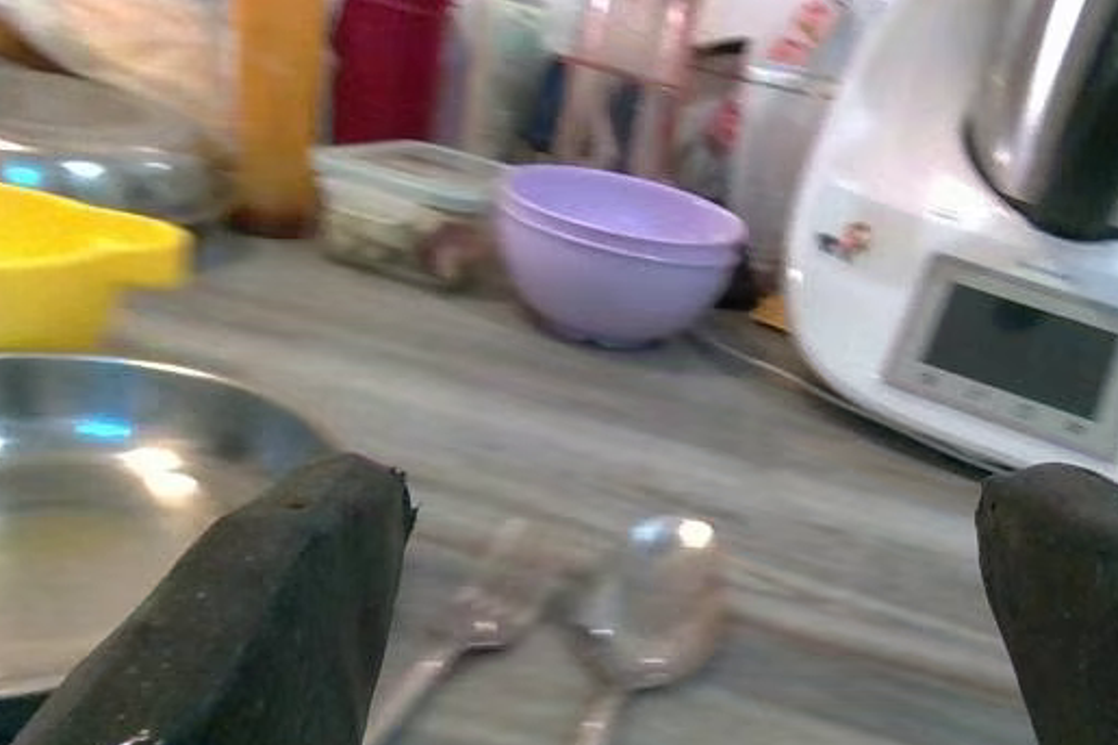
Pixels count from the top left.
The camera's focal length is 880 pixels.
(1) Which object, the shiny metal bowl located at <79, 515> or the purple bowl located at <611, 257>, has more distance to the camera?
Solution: the purple bowl
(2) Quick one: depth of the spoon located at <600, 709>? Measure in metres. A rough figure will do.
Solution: 0.23 metres
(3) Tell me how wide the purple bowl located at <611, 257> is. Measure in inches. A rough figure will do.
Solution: 5 inches
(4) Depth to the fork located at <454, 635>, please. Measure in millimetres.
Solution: 240 millimetres
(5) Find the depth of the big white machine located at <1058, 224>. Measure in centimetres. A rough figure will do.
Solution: 47 centimetres
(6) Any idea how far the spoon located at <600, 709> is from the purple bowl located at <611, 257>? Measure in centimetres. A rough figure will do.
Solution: 28 centimetres
